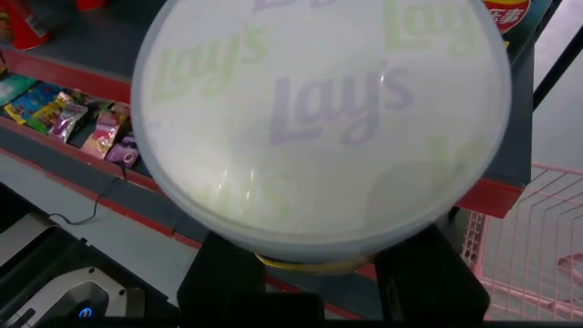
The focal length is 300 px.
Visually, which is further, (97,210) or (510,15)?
(97,210)

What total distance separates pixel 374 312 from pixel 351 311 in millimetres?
74

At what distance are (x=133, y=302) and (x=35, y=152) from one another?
5.258 ft

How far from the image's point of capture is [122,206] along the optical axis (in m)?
1.305

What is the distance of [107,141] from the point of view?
3.138 ft

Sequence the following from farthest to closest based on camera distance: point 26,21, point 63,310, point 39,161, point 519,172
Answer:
point 39,161, point 26,21, point 63,310, point 519,172

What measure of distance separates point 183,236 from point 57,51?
2.665 ft

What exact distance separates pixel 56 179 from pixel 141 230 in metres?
0.553

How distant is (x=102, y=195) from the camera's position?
134.9cm

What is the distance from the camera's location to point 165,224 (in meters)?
1.230

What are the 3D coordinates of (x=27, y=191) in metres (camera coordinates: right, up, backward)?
(-1.290, -0.132, -1.504)

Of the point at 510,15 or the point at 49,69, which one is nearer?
the point at 510,15

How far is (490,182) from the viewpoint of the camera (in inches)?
11.81

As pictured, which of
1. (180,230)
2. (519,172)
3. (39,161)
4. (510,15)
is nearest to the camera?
(510,15)

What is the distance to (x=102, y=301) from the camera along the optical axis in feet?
1.320

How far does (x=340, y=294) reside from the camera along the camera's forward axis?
39.73 inches

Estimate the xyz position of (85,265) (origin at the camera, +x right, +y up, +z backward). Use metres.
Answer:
(-0.286, -0.140, -0.426)

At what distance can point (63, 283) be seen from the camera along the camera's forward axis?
1.340ft

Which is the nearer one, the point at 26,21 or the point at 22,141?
the point at 26,21

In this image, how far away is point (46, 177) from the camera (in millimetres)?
1518

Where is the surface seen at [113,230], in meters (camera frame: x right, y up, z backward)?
(-0.772, -0.289, -1.332)

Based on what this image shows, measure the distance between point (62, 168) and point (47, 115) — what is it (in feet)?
1.721

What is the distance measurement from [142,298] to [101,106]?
2.897 feet
